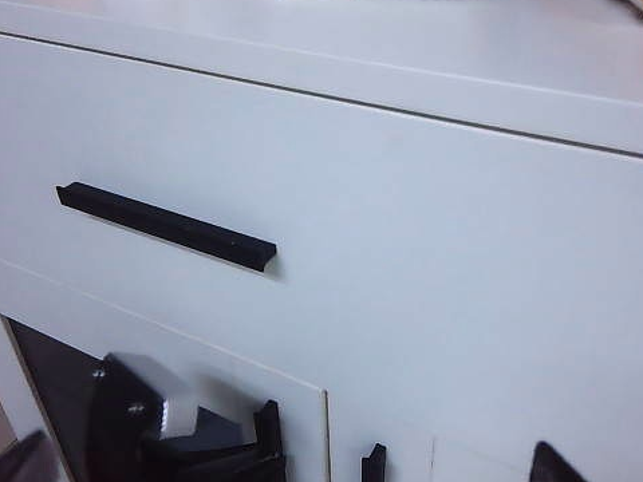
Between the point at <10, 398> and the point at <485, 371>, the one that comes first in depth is the point at <485, 371>.
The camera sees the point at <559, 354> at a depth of 26.8 centimeters.
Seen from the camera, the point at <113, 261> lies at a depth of 41.2 centimeters.
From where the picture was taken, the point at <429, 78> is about 23.1 centimeters away.
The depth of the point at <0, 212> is 45.3 centimeters.
